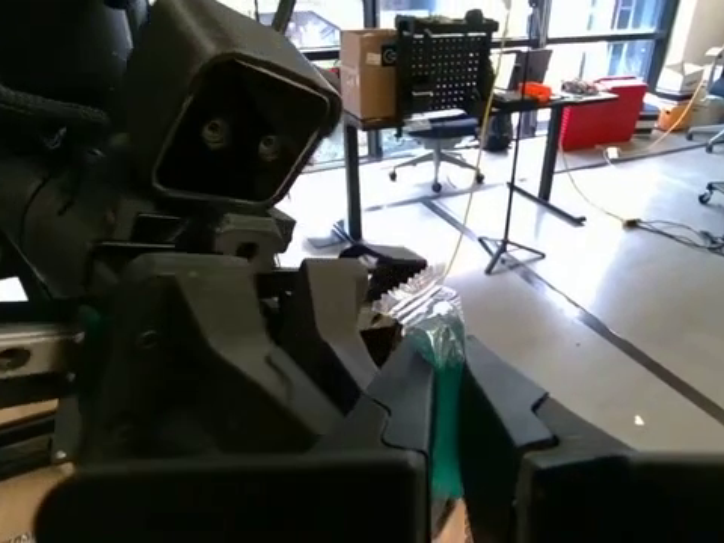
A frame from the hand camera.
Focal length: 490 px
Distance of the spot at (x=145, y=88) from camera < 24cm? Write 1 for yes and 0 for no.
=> 1
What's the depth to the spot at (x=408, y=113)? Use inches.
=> Estimated at 89.4in.
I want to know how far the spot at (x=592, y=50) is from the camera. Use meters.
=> Close to 4.656m.
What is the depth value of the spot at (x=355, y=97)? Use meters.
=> It's roughly 2.345m from the lens.
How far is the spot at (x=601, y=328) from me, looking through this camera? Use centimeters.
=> Estimated at 213.6cm.
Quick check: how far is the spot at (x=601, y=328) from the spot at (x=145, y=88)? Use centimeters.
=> About 232.2cm apart.
